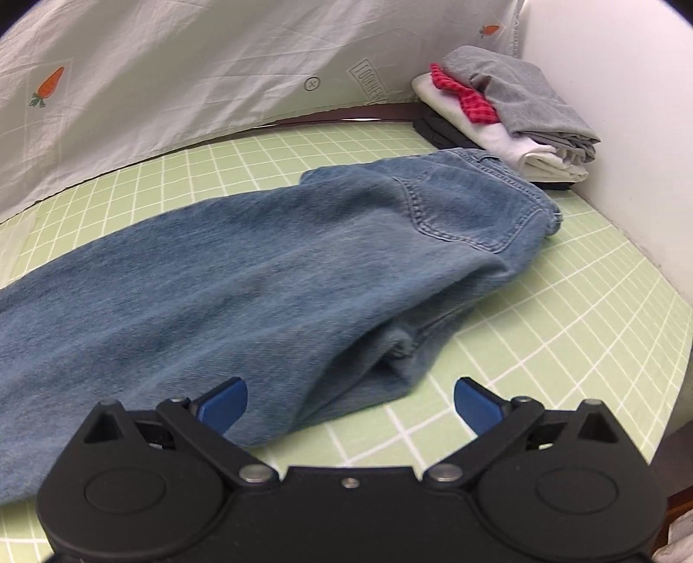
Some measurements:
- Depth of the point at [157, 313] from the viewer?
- 18.6 centimeters
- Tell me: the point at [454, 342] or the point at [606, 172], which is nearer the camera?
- the point at [454, 342]
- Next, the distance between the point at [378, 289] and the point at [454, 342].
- 7.8 centimeters
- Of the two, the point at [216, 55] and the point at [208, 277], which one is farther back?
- the point at [216, 55]
